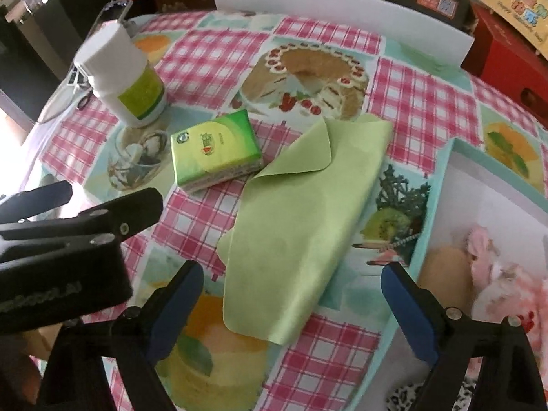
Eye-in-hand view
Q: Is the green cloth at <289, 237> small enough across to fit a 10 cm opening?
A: Yes
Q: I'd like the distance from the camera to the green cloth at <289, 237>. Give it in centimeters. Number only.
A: 15.6
